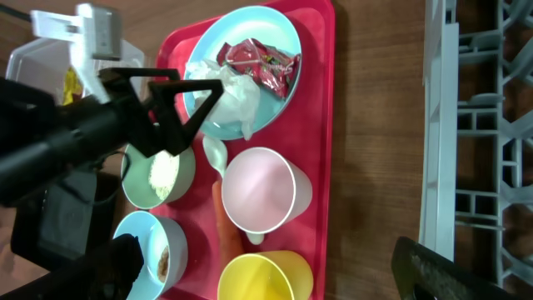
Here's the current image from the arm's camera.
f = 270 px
To drag the plate located at (256,22) across to the pink cup located at (267,190), does it go up or down in the image?
down
In reach or out of reach: with a 500 millimeters straight-line reach from the fingertips, is the yellow cup located at (265,275) within reach? Return a boolean.
true
Would translating the plate located at (256,22) in the image's +x direction increase its horizontal distance from the gripper? Return a boolean.
false
If the gripper travels 700 millimeters the way it's pointing, do its fingertips stop short of the point level with the plate located at (256,22)? Return a boolean.
false
